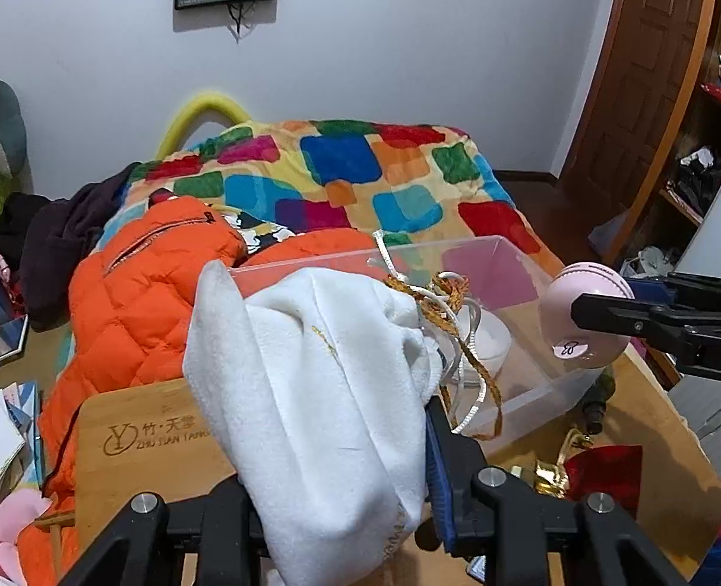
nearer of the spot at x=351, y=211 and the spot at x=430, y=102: The spot at x=351, y=211.
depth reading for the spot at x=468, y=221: 670 mm.
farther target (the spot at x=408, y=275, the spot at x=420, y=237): The spot at x=420, y=237.
